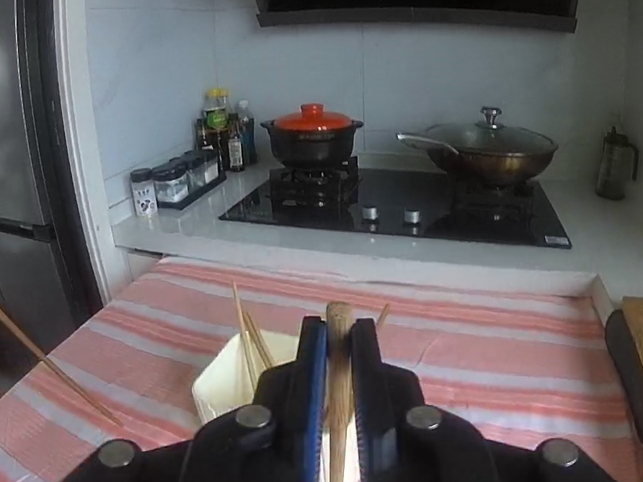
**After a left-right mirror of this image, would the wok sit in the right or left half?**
left

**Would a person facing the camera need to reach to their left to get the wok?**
yes

